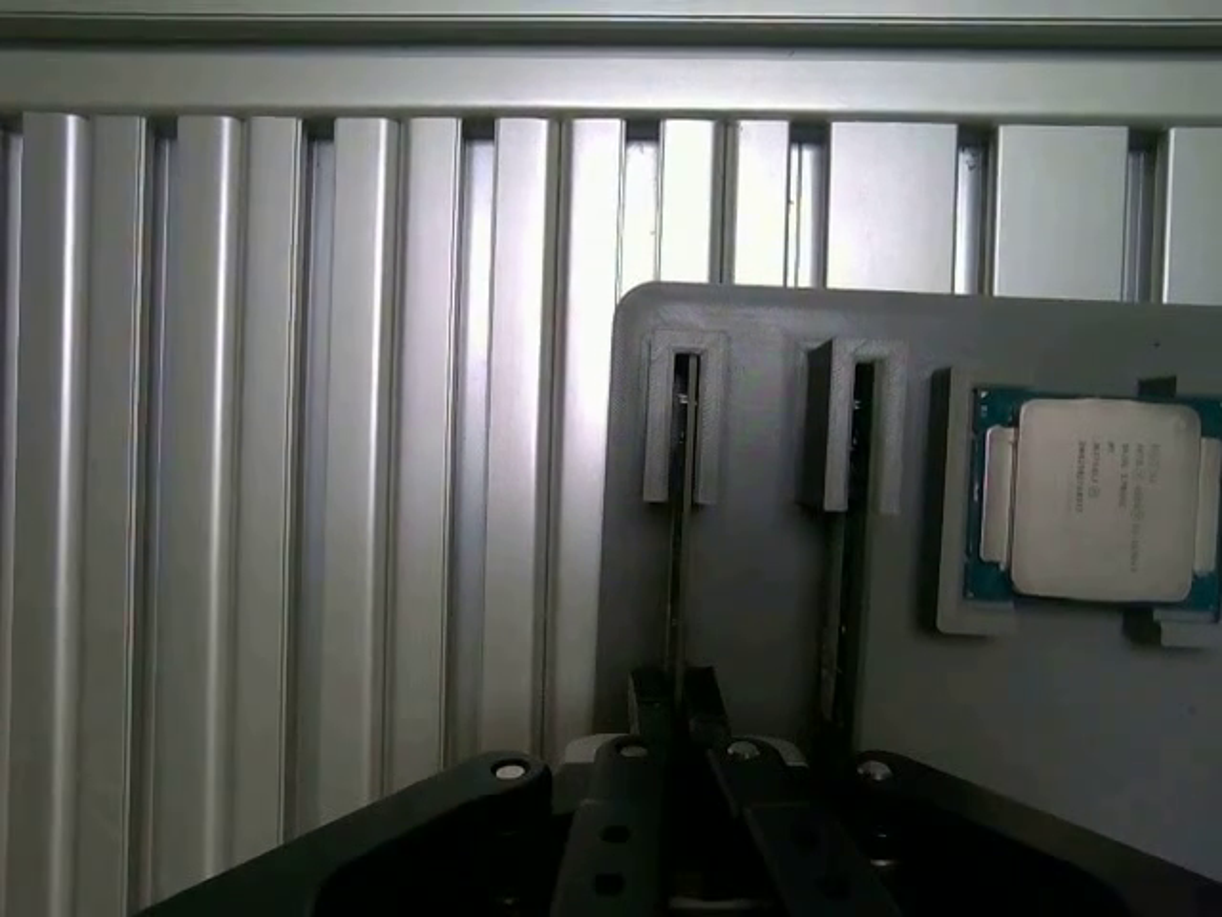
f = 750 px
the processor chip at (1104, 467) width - 4 cm
